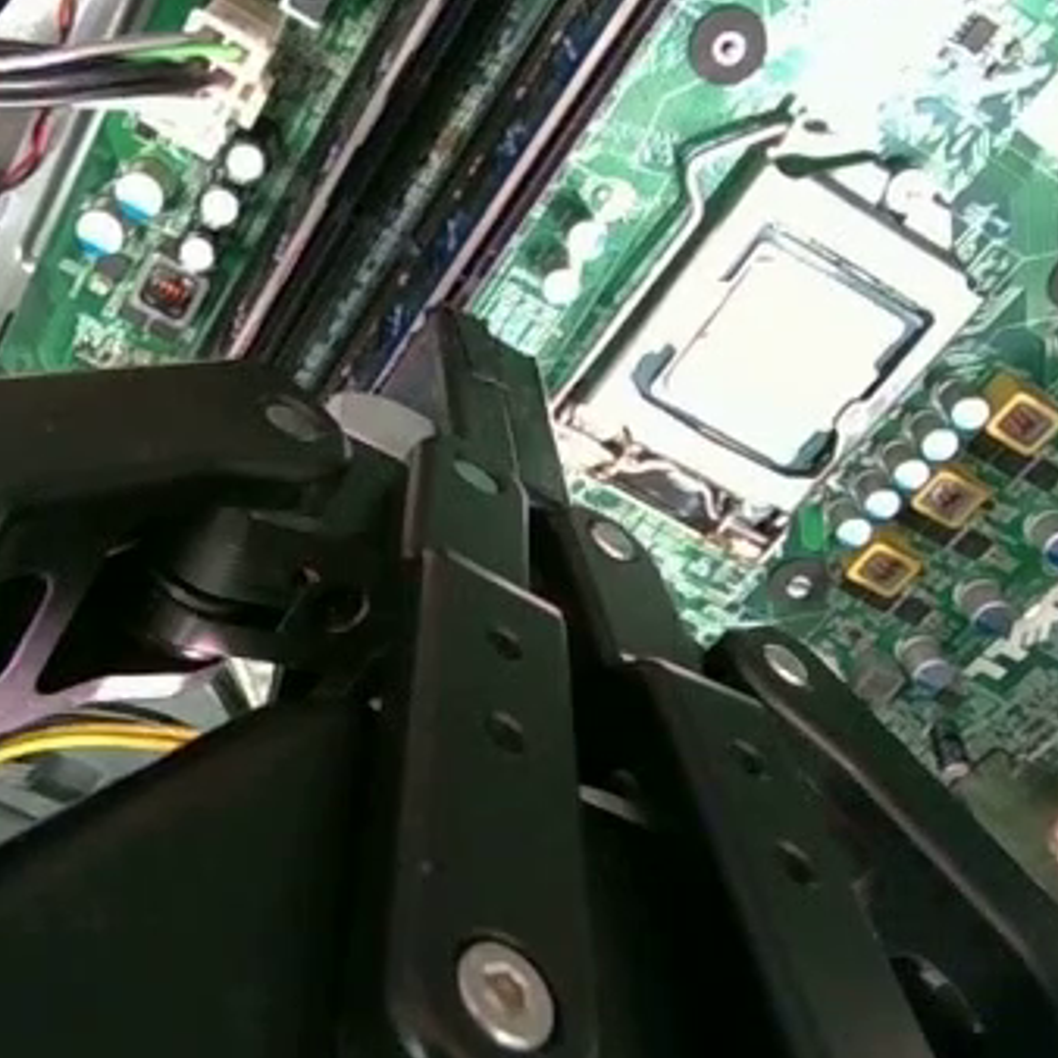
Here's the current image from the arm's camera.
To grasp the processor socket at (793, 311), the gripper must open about 4.8 cm.
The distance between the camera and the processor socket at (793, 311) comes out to 20.9 cm.
